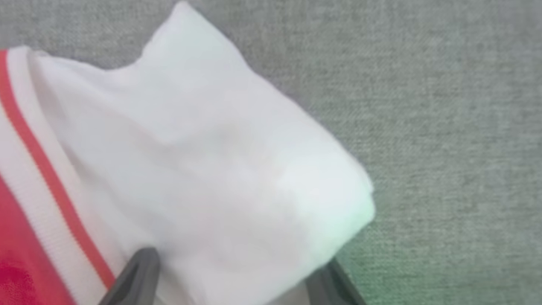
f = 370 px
Input: If I'm looking through this camera, how far away is the bunched white sleeve near column 195, row 151? (in centimetres)
Output: About 9.3 cm.
Input: I'd like the distance from the camera to the point at column 430, row 119. (in centimetres)
Output: About 11.1 cm.
Input: Which is nearer in depth, the point at column 138, row 135 or the point at column 349, row 55?
Output: The point at column 138, row 135.
Input: What's the camera depth reading for the point at column 136, row 214? (in centimetres)
Output: About 9.2 cm.
Input: what depth is the point at column 58, row 120 at
(in centimetres)
Output: About 9.4 cm.
Input: how about the point at column 62, row 141, is it farther than 5 cm from the camera
Output: Yes.
Input: What distance separates the point at column 63, row 172 from the camera? (in centimetres)
Output: About 9.2 cm.
Input: Estimate the distance that separates the point at column 349, row 55 and the bunched white sleeve near column 195, row 151. (in centimetres)
Output: About 5.4 cm.
